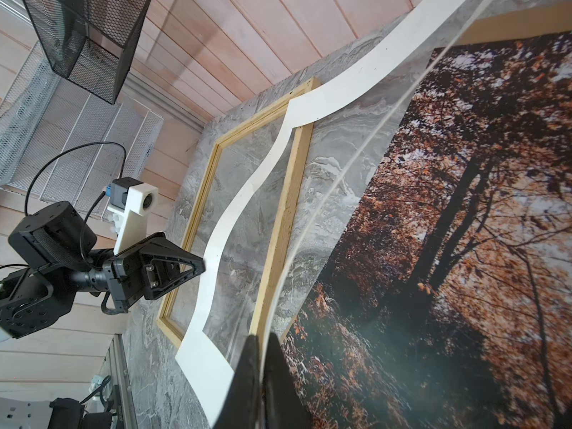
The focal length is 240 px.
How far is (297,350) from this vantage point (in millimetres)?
252

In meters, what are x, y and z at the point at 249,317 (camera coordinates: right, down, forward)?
(-0.051, 0.130, 0.323)

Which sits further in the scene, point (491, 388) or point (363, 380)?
point (363, 380)

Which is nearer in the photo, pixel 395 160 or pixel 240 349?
pixel 395 160

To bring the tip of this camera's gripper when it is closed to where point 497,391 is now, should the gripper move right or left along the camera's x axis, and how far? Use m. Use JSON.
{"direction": "right", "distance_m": 0.133}

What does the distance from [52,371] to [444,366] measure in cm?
100.1

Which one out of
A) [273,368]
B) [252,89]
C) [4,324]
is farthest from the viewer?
[252,89]

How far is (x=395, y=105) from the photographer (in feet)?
0.913

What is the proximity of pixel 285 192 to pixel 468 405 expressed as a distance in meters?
0.247

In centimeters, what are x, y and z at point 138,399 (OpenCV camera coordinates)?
(-30.5, 35.9, 47.1)

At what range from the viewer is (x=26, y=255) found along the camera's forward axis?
25.9 cm

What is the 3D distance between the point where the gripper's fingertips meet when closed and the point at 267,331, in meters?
0.216

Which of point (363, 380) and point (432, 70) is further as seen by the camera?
point (432, 70)

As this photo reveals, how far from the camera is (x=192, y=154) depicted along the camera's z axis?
81.1cm

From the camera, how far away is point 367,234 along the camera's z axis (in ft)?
0.798

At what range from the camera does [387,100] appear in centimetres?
28.9

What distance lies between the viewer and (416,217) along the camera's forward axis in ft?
0.715

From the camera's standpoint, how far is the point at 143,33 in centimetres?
51.6

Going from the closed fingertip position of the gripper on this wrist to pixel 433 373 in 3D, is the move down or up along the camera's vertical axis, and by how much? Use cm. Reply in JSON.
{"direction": "down", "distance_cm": 5.2}

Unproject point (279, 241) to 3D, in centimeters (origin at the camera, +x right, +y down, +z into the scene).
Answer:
(-1.1, 3.3, 31.1)

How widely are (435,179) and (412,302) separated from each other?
0.098 metres

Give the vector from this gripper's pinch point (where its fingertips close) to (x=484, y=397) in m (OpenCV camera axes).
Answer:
(0.128, 0.052, 0.063)

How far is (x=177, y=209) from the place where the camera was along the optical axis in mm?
709

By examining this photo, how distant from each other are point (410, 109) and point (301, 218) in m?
0.164

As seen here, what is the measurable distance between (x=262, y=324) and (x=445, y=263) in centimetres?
19.9

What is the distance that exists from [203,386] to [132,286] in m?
0.135

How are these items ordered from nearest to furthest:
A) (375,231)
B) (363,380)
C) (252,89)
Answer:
(363,380)
(375,231)
(252,89)
